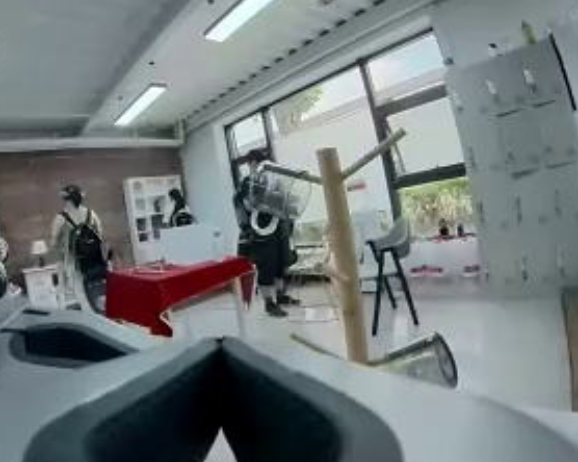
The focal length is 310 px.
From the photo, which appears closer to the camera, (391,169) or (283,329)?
(283,329)

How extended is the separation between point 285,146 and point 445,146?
2.155 metres

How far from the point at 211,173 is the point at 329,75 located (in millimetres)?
2308

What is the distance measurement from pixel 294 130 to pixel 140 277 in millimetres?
3333

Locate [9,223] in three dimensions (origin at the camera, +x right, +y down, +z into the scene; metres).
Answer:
(-3.756, 0.015, 3.236)

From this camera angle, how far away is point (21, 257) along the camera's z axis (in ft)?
10.996

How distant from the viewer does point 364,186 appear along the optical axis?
3.224 m

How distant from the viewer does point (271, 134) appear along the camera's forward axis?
4.533 meters

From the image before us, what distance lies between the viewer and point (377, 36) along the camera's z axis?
3023 millimetres

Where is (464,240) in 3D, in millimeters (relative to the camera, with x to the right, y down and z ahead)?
(1576, 110, 2763)

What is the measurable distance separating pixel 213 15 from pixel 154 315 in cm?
260.5

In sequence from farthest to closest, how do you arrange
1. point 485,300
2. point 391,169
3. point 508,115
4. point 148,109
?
point 148,109
point 391,169
point 485,300
point 508,115

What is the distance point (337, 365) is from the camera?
92 millimetres

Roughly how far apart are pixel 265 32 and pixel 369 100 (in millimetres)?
1432

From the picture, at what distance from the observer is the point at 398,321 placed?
8.242ft

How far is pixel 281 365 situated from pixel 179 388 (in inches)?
1.19

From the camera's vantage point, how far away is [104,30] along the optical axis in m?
2.118

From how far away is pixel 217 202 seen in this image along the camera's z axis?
15.775 feet

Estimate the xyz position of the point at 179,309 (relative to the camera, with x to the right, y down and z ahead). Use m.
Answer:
(-0.550, 0.416, 1.554)

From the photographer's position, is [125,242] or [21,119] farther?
[125,242]

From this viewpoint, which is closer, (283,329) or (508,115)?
(508,115)

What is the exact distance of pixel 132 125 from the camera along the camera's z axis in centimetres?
442.5

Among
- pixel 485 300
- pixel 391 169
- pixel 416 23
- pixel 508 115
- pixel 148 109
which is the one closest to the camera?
pixel 508 115
